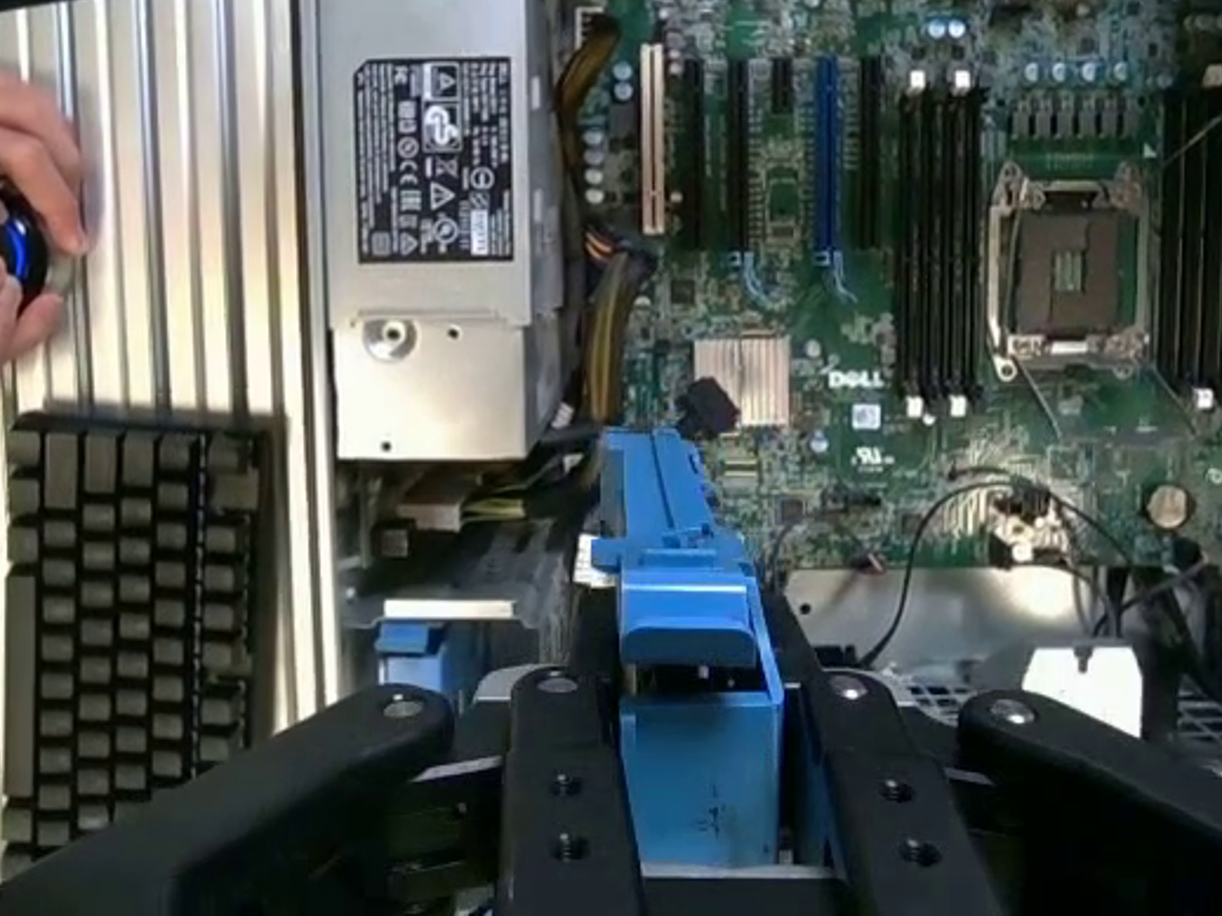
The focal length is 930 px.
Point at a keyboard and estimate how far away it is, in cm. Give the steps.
Location: (135, 521)
Opposite edges: (7, 643), (254, 647)
Apparent span = sqrt((254 - 7)^2 + (647 - 643)^2) = 247 px
Actual span ≈ 12.1 cm
Distance from the camera = focal length * actual span / apparent span = 930 * 12.1 / 247 = 45.6 cm
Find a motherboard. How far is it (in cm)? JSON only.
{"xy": [935, 187], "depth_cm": 43.8}
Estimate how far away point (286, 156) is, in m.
0.47
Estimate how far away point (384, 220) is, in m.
0.30
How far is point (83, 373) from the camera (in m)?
0.48
